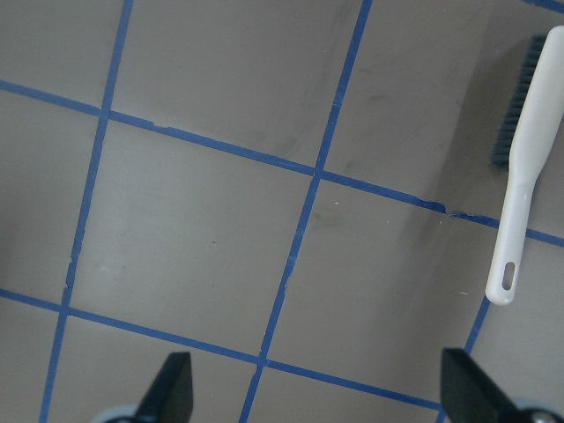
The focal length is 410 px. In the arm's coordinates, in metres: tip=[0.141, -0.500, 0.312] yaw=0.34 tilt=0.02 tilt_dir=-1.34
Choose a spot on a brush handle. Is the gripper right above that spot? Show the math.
Brush handle: pixel (543, 107)
Spot straight below the gripper: (295, 230)
Error right in the picture ~ 0.242 m
Error up in the picture ~ 0.127 m
Picture right, in the arm's axes = (cos(yaw), sin(yaw)) = (cos(0.34), sin(0.34)) = (0.943, 0.333)
Picture up, in the arm's axes = (-sin(yaw), cos(yaw)) = (-0.333, 0.943)
Move = error right * picture right + error up * picture up = 0.242 * (0.943, 0.333) + 0.127 * (-0.333, 0.943) = (0.186, 0.200) m
New position = tip + move = (0.141, -0.500) + (0.186, 0.200) = (0.327, -0.300) m
Length of the move = sqrt(0.186**2 + 0.200**2) = 0.273 m
Lined up (within 0.02 m)? 0.273 >= 0.02, so no
